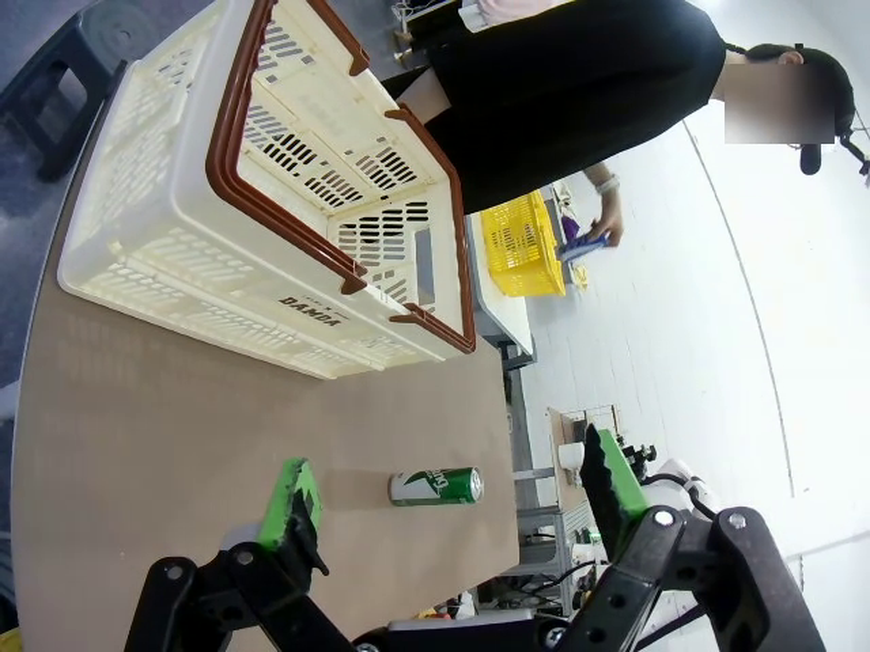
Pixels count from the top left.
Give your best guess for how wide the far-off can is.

~5.0 cm

